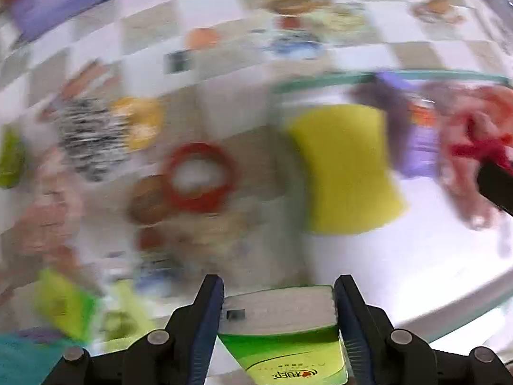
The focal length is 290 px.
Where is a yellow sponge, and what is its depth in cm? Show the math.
Position in the image: (342, 139)
Opposite edges: (333, 105), (359, 232)
Apparent size = √((359 − 333)² + (232 − 105)²) = 130 px
Actual size ≈ 9.7 cm
Depth = focal length × actual size ÷ apparent size = 290 × 9.7 ÷ 130 = 21.6 cm
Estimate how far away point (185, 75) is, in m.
0.24
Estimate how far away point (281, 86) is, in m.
0.21
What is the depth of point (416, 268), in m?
0.23
